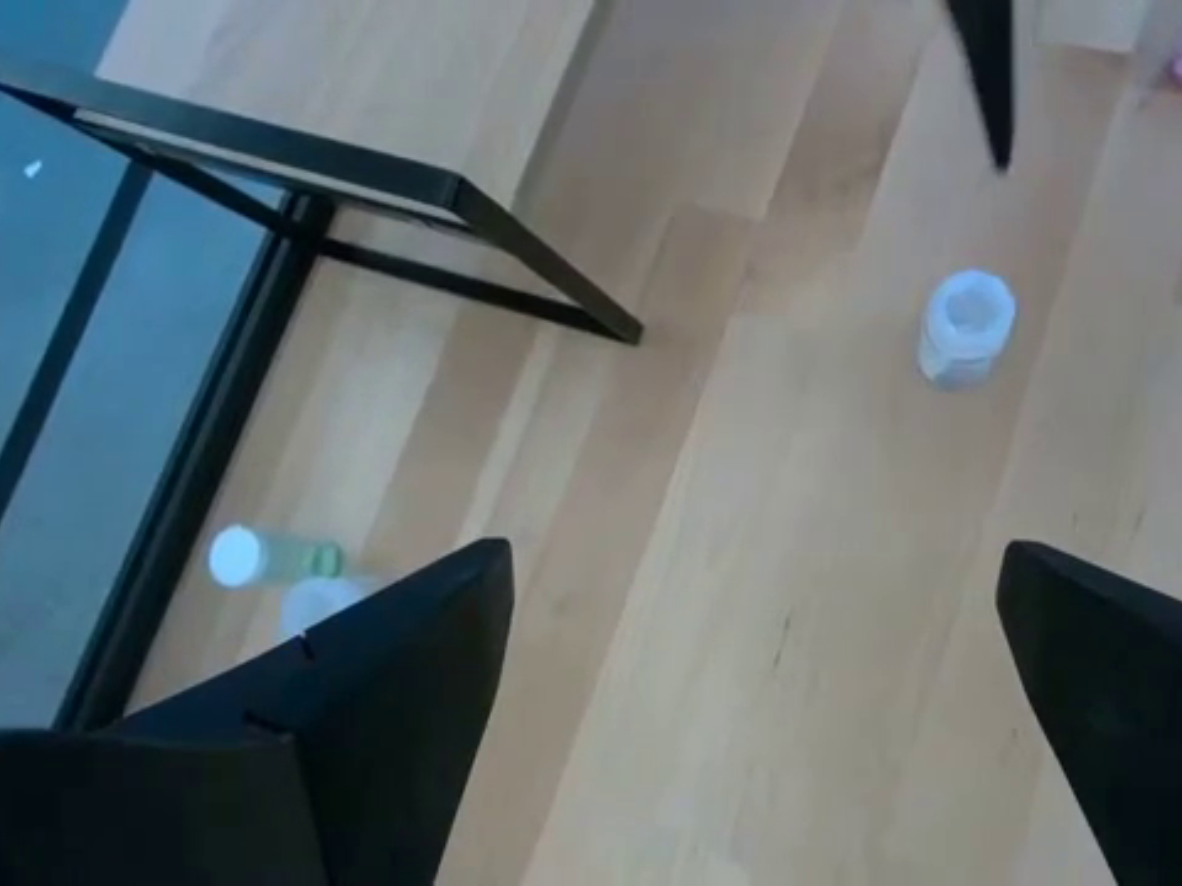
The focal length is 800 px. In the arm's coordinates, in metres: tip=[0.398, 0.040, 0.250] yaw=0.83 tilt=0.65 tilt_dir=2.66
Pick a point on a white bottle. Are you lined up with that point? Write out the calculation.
White bottle: pixel (966, 323)
Going straight down, the gripper lands at: (817, 646)
Offset right in the picture ≈ 0.066 m
Offset up in the picture ≈ 0.123 m
Picture right, in the arm's axes = (cos(yaw), sin(yaw)) = (cos(0.83), sin(0.83)) = (0.675, 0.738)
Picture up, in the arm's axes = (-sin(yaw), cos(yaw)) = (-0.738, 0.675)
Move = offset right × picture right + offset up × picture up = 0.066 × (0.675, 0.738) + 0.123 × (-0.738, 0.675) = (-0.046, 0.132) m
New position = tip + move = (0.398, 0.040) + (-0.046, 0.132) = (0.352, 0.172) m
Length of the move = √((-0.046)² + 0.132²) = 0.140 m
Lined up (within 0.02 m)? 0.140 ≥ 0.02, so no
